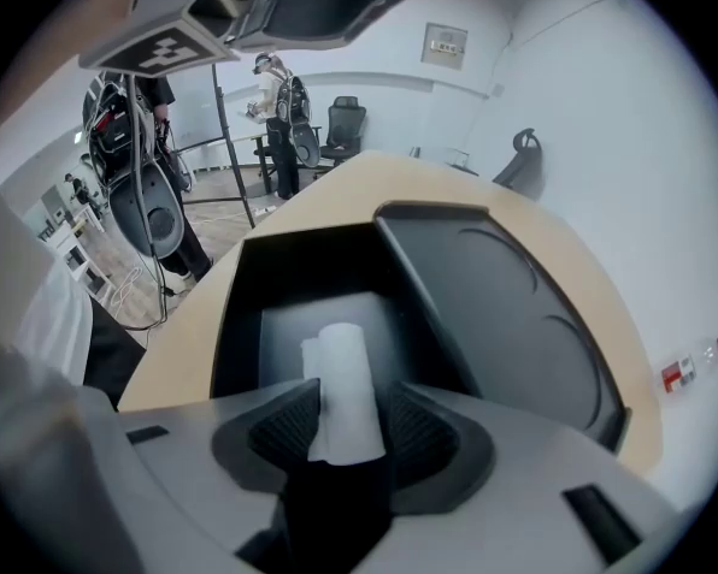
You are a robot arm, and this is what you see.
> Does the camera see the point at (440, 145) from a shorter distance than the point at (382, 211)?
no
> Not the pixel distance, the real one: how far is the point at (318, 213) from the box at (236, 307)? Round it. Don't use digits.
twenty-three centimetres
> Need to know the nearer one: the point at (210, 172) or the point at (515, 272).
the point at (515, 272)
